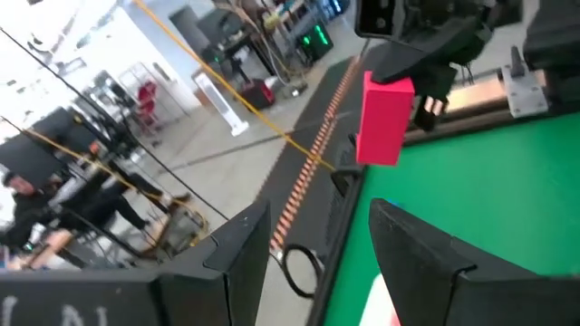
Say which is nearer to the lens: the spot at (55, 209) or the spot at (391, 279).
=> spot at (391, 279)
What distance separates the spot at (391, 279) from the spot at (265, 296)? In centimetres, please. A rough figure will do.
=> 182
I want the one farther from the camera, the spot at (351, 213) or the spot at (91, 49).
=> spot at (91, 49)
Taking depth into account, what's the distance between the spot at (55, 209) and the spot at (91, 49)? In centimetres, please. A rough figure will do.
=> 326
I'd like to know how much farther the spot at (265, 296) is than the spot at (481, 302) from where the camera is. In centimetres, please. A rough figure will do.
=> 169
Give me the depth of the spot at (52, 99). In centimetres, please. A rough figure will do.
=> 379
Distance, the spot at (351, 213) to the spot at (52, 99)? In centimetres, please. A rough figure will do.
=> 466
